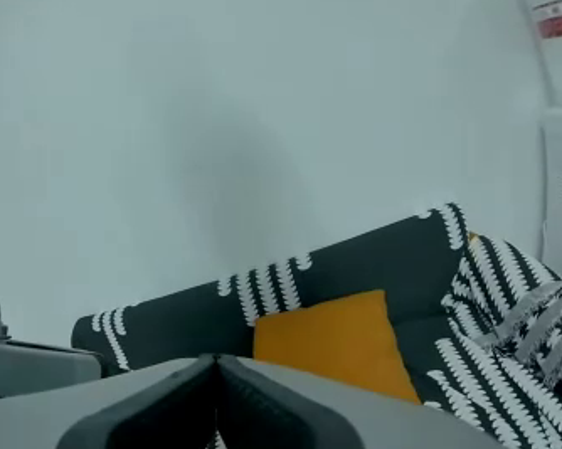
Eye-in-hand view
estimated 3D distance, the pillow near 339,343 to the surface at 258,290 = 11.4 inches
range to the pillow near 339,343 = 24.1 inches
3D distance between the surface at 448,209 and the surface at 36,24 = 60.9 inches
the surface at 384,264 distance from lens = 30.0 inches
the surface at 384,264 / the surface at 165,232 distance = 27.1 inches
